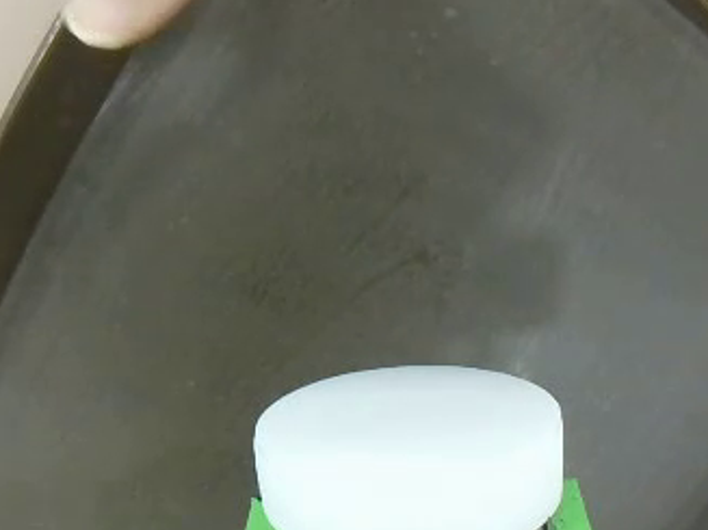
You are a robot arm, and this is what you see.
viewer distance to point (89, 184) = 23.2 cm.
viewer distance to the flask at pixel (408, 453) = 11.7 cm.
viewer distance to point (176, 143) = 23.1 cm.
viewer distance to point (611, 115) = 23.2 cm.
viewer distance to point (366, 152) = 23.3 cm.
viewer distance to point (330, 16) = 22.4 cm.
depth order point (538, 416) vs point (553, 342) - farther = Point (553, 342).
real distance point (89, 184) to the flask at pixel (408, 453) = 15.5 cm.
